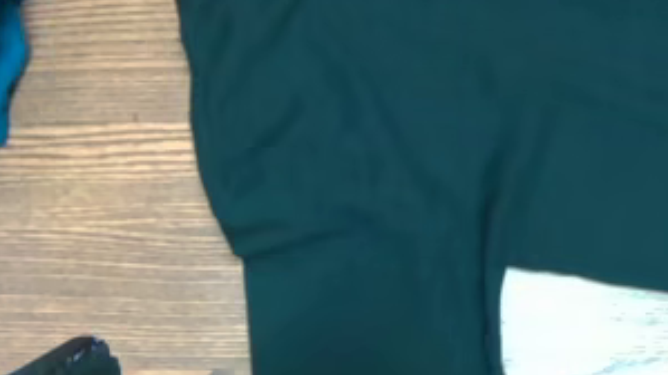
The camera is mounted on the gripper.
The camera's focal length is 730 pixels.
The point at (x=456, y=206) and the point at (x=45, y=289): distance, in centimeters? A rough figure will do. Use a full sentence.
From the point at (x=456, y=206) to the point at (x=45, y=289) it is 27 cm.
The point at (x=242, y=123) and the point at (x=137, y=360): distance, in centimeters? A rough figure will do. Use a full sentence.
From the point at (x=242, y=123) to the point at (x=137, y=360) it is 17 cm.
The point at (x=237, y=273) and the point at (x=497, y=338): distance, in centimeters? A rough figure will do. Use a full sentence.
From the point at (x=237, y=273) to the point at (x=497, y=338) it is 17 cm.
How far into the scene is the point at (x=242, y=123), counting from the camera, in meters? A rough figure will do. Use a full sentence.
From where the picture was taken, the point at (x=242, y=123) is about 0.50 m away.
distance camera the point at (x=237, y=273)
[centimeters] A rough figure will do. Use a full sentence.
Seen from the camera, the point at (x=237, y=273) lies at a depth of 49 cm.
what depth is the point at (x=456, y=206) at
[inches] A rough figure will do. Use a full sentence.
The range from the camera to the point at (x=456, y=206) is 19 in.
